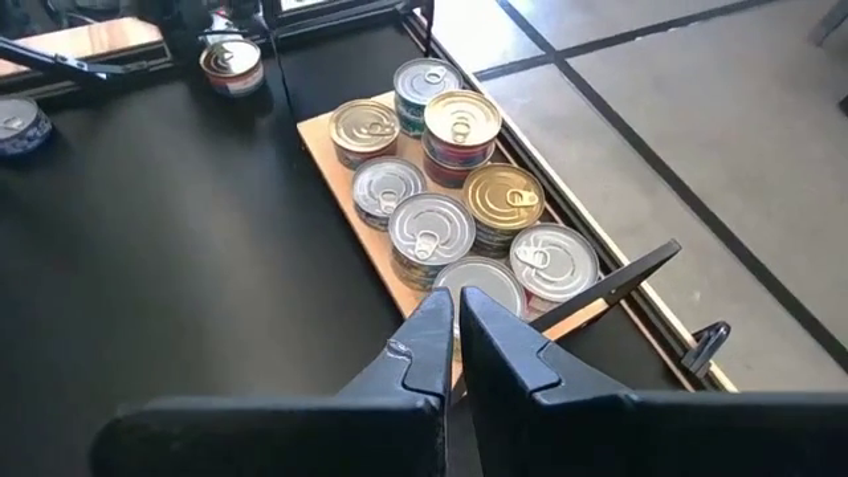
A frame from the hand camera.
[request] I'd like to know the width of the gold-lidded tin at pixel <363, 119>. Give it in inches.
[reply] The gold-lidded tin at pixel <363, 119> has a width of 3.2 inches.
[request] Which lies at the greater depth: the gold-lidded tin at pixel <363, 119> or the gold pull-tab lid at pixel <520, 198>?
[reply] Between the gold-lidded tin at pixel <363, 119> and the gold pull-tab lid at pixel <520, 198>, the object deeper in the scene is the gold-lidded tin.
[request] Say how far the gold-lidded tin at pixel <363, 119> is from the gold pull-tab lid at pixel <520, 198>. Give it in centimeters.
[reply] The segment joining the gold-lidded tin at pixel <363, 119> and the gold pull-tab lid at pixel <520, 198> has a length of 21.5 centimeters.
